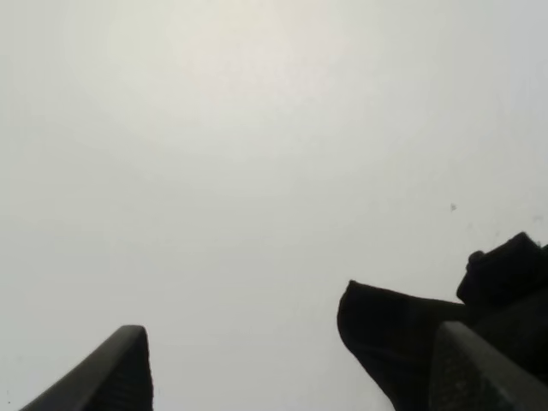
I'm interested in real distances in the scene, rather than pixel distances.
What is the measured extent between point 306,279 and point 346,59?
0.10 meters

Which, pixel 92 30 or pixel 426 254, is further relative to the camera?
pixel 92 30

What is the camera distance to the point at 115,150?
285mm

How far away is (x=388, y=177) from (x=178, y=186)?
0.349ft

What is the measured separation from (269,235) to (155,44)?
0.13 m

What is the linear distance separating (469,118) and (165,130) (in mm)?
150

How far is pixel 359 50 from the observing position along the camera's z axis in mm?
242

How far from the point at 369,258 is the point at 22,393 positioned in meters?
0.20

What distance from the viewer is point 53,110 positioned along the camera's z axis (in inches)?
12.04

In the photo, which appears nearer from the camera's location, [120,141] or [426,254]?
[426,254]

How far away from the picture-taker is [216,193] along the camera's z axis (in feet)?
0.85

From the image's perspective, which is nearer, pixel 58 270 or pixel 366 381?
pixel 366 381

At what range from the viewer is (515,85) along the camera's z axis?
0.21 metres

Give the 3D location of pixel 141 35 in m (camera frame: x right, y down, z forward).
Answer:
(-0.074, -0.094, 0.290)

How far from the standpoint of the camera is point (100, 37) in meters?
0.30

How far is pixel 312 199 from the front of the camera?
24.0cm

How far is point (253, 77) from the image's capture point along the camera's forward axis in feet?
0.86

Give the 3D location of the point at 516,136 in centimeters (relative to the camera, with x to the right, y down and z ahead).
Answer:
(9.7, -2.8, 21.2)

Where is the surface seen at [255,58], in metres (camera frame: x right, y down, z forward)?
(-0.010, -0.074, 0.262)

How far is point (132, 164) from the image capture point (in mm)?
280

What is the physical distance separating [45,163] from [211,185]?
0.11 m
